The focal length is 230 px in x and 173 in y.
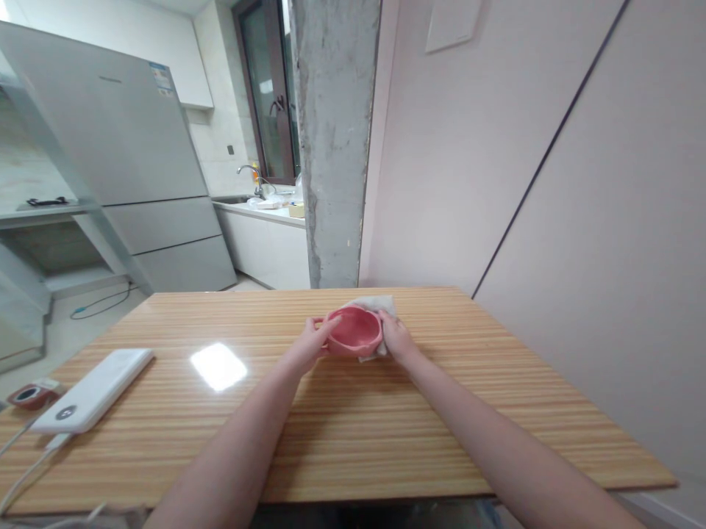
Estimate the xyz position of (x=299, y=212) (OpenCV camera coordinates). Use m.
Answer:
(-0.264, -0.342, 1.089)

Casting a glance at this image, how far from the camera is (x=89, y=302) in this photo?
5.266 feet

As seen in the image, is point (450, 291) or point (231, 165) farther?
point (231, 165)

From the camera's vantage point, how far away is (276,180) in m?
1.909

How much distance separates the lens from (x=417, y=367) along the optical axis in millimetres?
338

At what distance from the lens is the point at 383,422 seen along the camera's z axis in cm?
32.2

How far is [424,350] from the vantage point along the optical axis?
459mm

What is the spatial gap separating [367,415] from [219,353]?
1.083ft

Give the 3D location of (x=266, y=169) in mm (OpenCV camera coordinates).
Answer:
(-774, -1127, 1932)

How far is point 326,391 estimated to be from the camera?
0.358 m

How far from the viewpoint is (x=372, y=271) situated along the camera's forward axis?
880mm

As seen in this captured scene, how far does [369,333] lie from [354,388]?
11.3 centimetres

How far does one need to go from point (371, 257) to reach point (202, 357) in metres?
0.628

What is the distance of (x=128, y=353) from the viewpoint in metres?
0.370

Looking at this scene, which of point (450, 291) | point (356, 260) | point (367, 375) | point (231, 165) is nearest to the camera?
point (367, 375)

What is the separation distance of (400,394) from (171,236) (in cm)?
154.8

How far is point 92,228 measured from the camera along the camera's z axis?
134.0 centimetres

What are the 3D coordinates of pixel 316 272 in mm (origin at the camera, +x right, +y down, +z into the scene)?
(-168, 47, 1008)

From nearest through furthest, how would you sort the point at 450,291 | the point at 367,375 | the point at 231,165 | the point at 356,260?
the point at 367,375, the point at 450,291, the point at 356,260, the point at 231,165

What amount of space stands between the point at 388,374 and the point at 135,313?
0.603 meters

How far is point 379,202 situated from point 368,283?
41.2 cm
